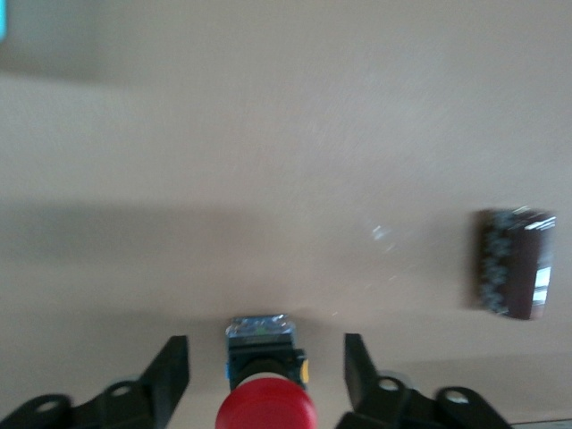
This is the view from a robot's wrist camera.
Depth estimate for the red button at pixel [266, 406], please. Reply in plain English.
Its depth is about 125 mm.
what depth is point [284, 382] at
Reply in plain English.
Approximately 133 mm.
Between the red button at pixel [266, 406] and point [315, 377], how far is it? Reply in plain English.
Best guess: 95 mm.
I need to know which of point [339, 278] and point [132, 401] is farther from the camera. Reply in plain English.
It would be point [339, 278].
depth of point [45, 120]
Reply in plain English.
That's 176 mm.
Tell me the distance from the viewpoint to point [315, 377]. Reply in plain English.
Point [315, 377] sits about 211 mm away.
